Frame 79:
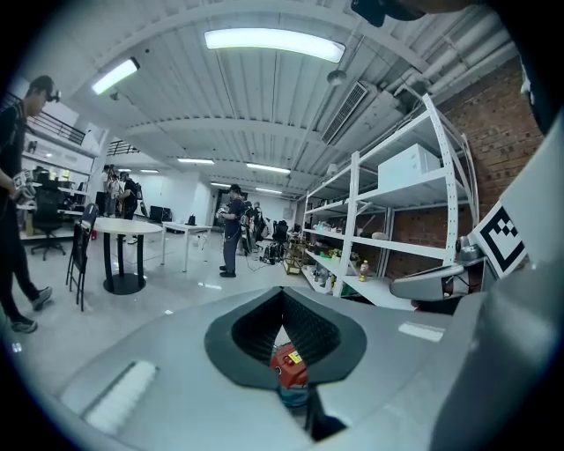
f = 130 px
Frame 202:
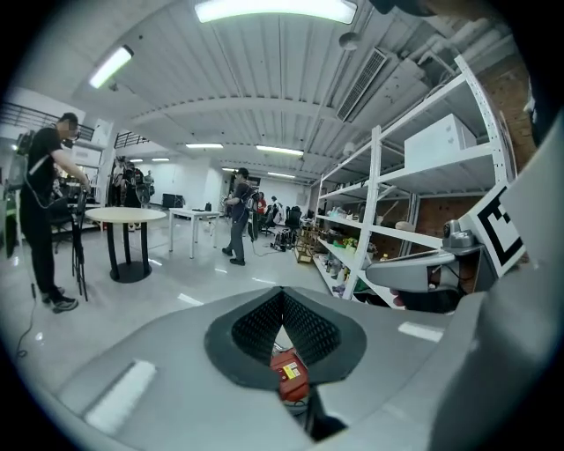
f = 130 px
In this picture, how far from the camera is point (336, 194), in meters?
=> approximately 2.14 m
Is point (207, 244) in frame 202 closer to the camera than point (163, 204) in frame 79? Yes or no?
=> yes
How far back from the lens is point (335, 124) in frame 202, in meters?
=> approximately 2.24 m
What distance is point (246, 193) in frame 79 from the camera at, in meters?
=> approximately 5.34 m
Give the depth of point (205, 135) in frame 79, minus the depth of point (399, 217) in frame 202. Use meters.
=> 1.33 m
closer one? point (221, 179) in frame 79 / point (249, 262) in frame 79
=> point (249, 262) in frame 79
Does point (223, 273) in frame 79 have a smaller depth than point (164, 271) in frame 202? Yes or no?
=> no
